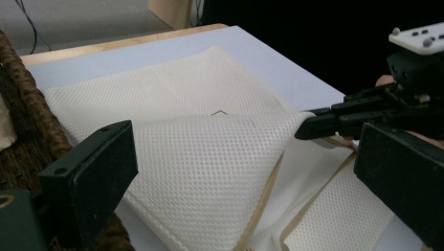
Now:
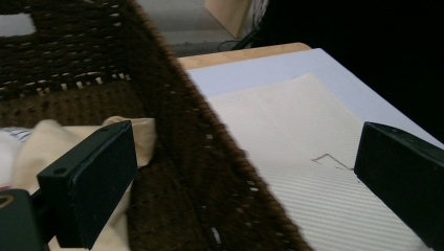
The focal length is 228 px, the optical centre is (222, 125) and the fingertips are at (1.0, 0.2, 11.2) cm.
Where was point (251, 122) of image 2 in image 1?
[148, 94]
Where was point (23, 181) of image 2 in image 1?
out of view
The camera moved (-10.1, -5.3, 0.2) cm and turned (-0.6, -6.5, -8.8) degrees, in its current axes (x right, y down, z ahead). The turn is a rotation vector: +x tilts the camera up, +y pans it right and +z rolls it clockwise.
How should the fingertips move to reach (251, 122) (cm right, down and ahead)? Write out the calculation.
Same point in image 1: (148, 94)
Lens distortion: small
With the camera's turn undone = (148, 94) rotated by (0.6, 6.5, 8.8) degrees = (181, 84)
Shift in x = 181 - 251 = -70 px
Pixels from centre = 181 - 222 = -41 px
Depth = (focal length * move right - pixels from centre * move ahead) / shift = (228 * (-10.1) - (-41) * 0.2) / (-70) = (-2302.8 - (-8.2)) / (-70) = -2294.6 / (-70) = 32.8 cm
Right of the camera = (x - centre x) * depth / focal length = (251 - 222) * 32.8 / 228 = 4.2 cm
Down from the camera = (y - centre y) * depth / focal length = (122 - 125) * 32.8 / 228 = -0.4 cm
From the fingertips = (right, down, depth) - fingertips = (4.2, -0.4, 32.8) - (1.0, 0.2, 11.2) = (3.2, -0.6, 21.6) cm
Between the fingers? no
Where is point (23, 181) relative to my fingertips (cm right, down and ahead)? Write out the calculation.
Same point in image 1: out of view, so can't triangulate
Depth ~ 16.8 cm
Right of the camera ~ -14.8 cm
Down from the camera ~ 4.2 cm
From the fingertips = (right, down, depth) - fingertips = (-14.8, 4.2, 16.8) - (1.0, 0.2, 11.2) = (-15.8, 4.0, 5.6) cm
Between the fingers? no
